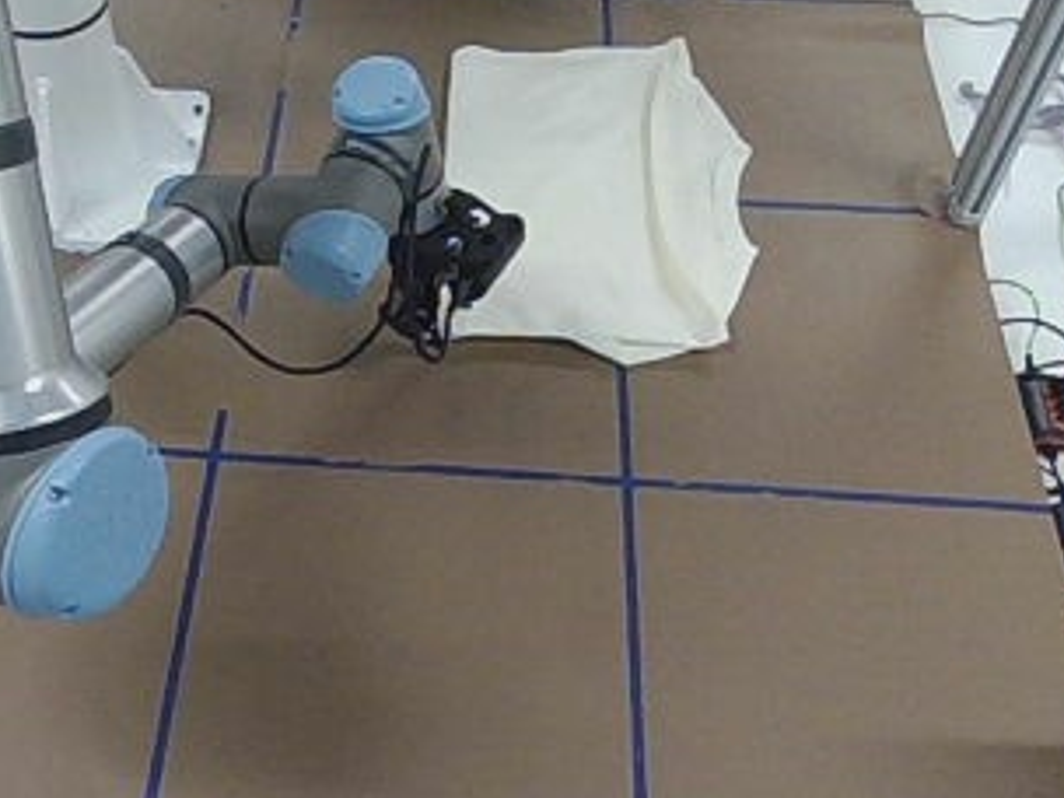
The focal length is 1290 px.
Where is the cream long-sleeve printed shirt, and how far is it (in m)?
(624, 173), 1.474 m
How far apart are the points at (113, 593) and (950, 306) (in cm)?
101.2
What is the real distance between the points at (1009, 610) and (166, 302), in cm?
78.8
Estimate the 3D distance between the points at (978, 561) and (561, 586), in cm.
38.6
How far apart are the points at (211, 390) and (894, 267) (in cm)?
75.0
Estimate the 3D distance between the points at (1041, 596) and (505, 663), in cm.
49.2
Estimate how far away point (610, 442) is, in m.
1.27
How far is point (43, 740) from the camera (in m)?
1.08
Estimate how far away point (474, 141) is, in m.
1.51
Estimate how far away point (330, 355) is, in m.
1.34
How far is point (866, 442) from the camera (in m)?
1.27
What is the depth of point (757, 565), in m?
1.19
